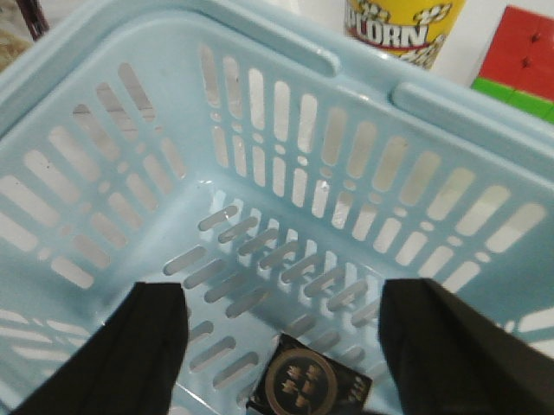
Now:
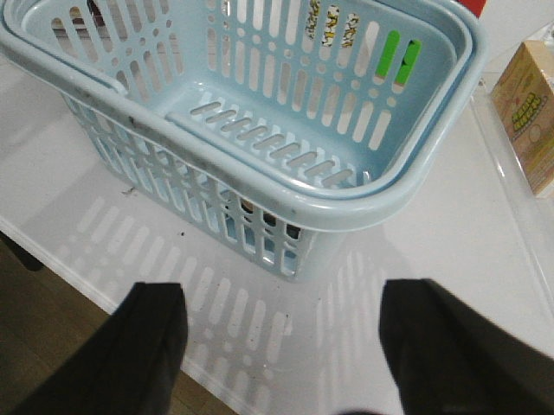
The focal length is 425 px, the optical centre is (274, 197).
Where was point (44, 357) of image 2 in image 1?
hidden
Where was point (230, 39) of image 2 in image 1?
[244, 142]
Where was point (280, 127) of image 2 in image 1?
[316, 243]
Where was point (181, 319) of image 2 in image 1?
on the gripper
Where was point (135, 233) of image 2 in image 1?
out of view
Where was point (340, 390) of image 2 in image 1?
out of view
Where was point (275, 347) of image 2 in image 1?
out of view
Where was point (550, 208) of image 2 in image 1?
out of view
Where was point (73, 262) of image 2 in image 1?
out of view
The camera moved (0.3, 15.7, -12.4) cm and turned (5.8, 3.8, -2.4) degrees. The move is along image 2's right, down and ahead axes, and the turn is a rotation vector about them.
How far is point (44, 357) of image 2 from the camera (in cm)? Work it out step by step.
Same point in image 1: hidden, so can't triangulate
Depth by eye ≈ 111.2 cm
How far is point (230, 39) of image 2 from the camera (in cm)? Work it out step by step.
Same point in image 1: (244, 142)
Lens distortion: small
With the camera's turn undone = (244, 142) rotated by (-5.8, -3.8, 2.4) degrees = (217, 183)
Parallax in y = 183 - 39 = 144 px
Pixels from centre = 183 - 197 = -14 px
Depth = (focal length · move down - pixels from centre · move ahead) / parallax = (425 · 15.7 - (-14) · (-12.4)) / 144 = (6672.5 - 173.6) / 144 = 6498.9 / 144 = 45.1 cm
